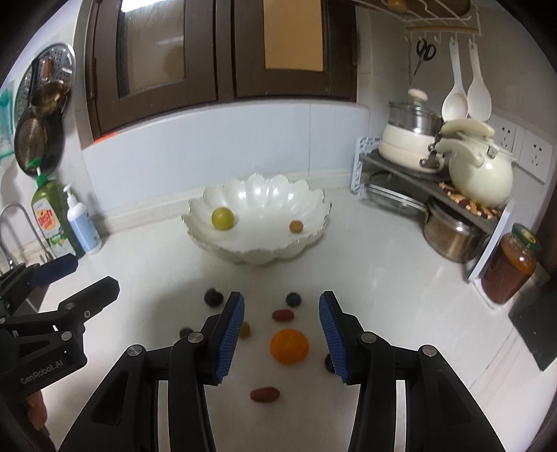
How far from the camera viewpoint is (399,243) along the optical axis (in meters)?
0.41

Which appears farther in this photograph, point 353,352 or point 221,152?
point 221,152

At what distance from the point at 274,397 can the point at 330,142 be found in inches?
22.43

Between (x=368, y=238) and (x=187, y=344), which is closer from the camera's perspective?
(x=187, y=344)

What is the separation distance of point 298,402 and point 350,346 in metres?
0.18

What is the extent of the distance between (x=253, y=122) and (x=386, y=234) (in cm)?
39.4

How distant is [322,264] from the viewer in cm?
36.8

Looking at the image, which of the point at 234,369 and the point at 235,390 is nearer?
the point at 235,390

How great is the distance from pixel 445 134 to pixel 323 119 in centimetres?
30.3

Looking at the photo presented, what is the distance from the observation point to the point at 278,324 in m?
0.28

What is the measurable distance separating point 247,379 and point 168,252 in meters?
0.30

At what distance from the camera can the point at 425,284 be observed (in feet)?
1.04

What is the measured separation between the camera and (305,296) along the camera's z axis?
31.4 cm

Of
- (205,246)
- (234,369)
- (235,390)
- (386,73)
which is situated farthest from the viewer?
(386,73)

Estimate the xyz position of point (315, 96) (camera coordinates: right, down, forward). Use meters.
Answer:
(0.095, -0.397, 0.499)

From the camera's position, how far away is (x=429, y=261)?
360mm

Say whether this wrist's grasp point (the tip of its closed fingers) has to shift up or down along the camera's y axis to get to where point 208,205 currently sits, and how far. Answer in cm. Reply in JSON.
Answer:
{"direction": "up", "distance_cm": 11.0}

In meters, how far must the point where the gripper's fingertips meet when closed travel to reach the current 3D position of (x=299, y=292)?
0.20

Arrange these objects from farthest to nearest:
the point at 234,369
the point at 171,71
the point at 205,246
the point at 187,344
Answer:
1. the point at 171,71
2. the point at 205,246
3. the point at 234,369
4. the point at 187,344

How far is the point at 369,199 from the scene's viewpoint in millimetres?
563

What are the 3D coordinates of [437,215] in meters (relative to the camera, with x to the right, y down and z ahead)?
(0.307, -0.047, 0.341)

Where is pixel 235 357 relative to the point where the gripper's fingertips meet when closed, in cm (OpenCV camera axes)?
(-6.0, 11.3, 10.8)

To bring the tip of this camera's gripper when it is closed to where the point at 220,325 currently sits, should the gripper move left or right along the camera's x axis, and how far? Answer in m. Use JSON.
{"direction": "left", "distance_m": 0.028}

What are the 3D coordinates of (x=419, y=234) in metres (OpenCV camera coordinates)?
(0.324, -0.011, 0.432)

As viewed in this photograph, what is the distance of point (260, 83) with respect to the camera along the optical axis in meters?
0.44

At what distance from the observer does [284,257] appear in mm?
343

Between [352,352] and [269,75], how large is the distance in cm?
58.9
